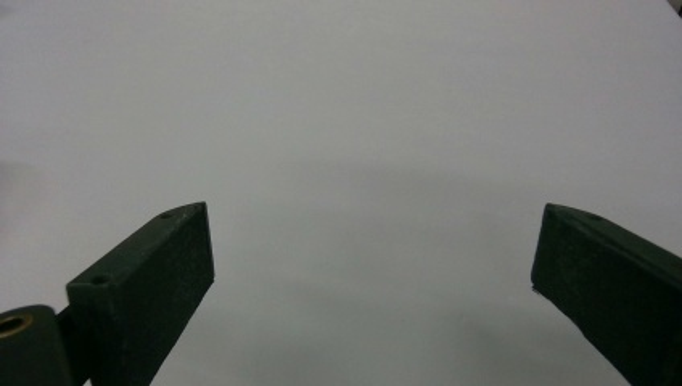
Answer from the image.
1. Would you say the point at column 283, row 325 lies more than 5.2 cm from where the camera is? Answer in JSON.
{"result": true}
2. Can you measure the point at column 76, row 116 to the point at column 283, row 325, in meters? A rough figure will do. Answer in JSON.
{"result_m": 0.18}
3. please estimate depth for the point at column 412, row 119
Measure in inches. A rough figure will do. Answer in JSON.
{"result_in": 7}
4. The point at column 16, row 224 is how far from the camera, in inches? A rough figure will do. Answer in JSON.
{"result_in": 6}
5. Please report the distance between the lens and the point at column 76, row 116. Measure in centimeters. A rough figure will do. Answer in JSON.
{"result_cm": 20}
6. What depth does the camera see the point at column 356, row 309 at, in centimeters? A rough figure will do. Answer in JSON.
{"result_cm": 12}
